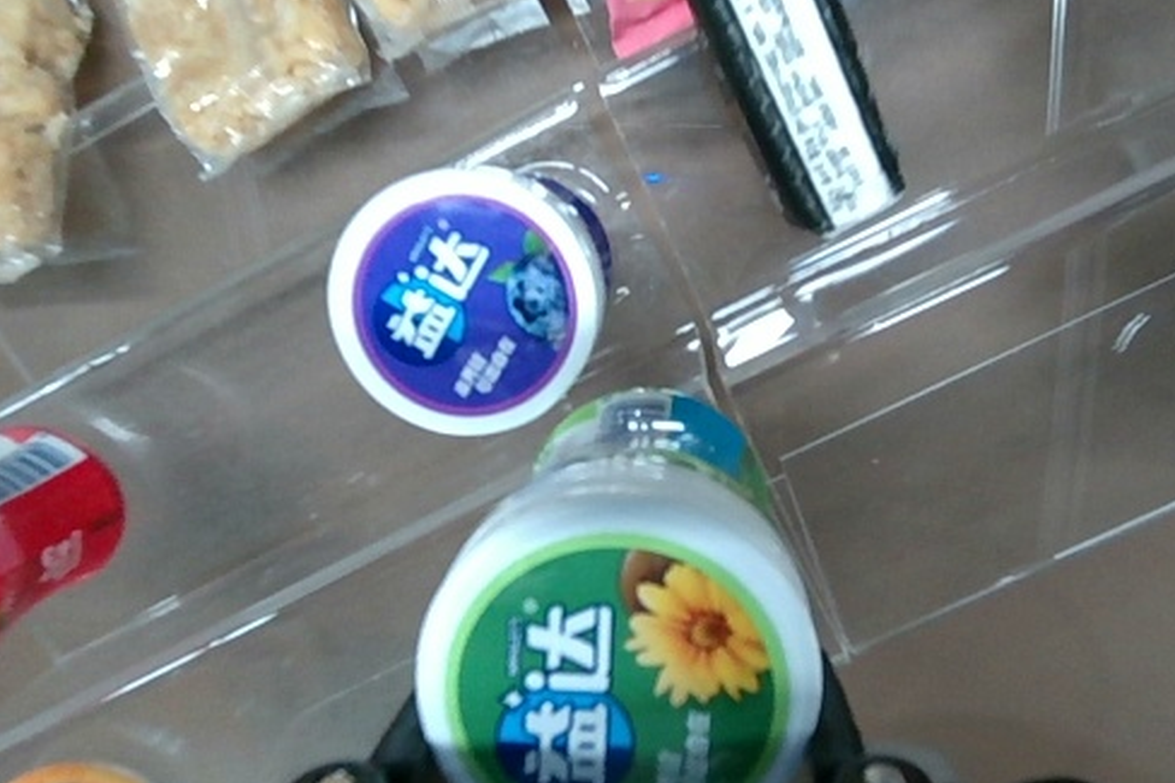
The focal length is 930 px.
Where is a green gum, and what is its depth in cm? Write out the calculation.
Pixel: (617, 692)
Endpoints: (484, 521), (791, 773)
Size in pixels = sqrt((791 - 484)^2 + (773 - 521)^2) = 397 px
Physical size ≈ 5.3 cm
Distance from the camera = focal length * physical size / size in pixels = 930 * 5.3 / 397 = 12.4 cm
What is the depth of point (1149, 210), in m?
0.35
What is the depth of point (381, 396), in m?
0.19
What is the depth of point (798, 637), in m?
0.12
